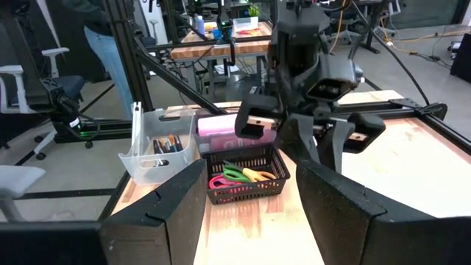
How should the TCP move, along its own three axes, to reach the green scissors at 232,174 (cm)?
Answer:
1.4 centimeters left, 19.3 centimeters down, 32.2 centimeters forward
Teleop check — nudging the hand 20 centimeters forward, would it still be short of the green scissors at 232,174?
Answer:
yes
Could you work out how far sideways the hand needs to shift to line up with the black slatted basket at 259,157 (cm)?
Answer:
4.2 centimeters right
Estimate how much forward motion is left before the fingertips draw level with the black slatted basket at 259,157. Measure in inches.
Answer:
14.2 inches
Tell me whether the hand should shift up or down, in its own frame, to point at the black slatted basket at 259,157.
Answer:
down
